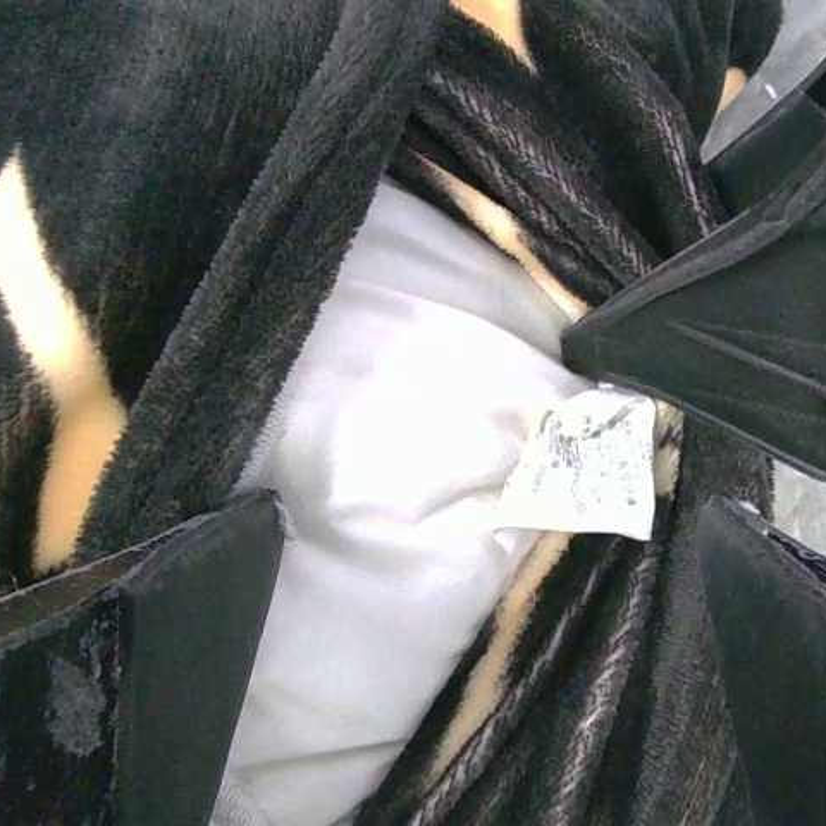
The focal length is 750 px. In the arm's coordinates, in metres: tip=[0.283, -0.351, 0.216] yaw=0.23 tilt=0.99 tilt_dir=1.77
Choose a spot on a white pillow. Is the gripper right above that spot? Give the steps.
White pillow: at (429, 377)
Where the gripper would land: (484, 503)
Offset right in the picture ≈ -0.013 m
Offset up in the picture ≈ 0.029 m
Picture right, in the arm's axes = (cos(yaw), sin(yaw)) = (cos(0.23), sin(0.23)) = (0.974, 0.228)
Picture up, in the arm's axes = (-sin(yaw), cos(yaw)) = (-0.228, 0.974)
Move = offset right × picture right + offset up × picture up = -0.013 × (0.974, 0.228) + 0.029 × (-0.228, 0.974) = (-0.019, 0.025) m
Goal = tip + move = (0.283, -0.351) + (-0.019, 0.025) = (0.264, -0.326) m
Length of the move = √((-0.019)² + 0.025²) = 0.031 m
Lined up (within 0.02 m)? 0.031 ≥ 0.02, so no
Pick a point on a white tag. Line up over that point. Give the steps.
White tag: at (580, 482)
Where the gripper would land: (484, 503)
Offset right in the picture ≈ 0.024 m
Offset up in the picture ≈ 0.005 m
Picture right, in the arm's axes = (cos(yaw), sin(yaw)) = (cos(0.23), sin(0.23)) = (0.974, 0.228)
Picture up, in the arm's axes = (-sin(yaw), cos(yaw)) = (-0.228, 0.974)
Move = offset right × picture right + offset up × picture up = 0.024 × (0.974, 0.228) + 0.005 × (-0.228, 0.974) = (0.022, 0.010) m
Goal = tip + move = (0.283, -0.351) + (0.022, 0.010) = (0.305, -0.341) m
Length of the move = √(0.022² + 0.010²) = 0.024 m
Already lined up (within 0.02 m)? 0.024 ≥ 0.02, so no
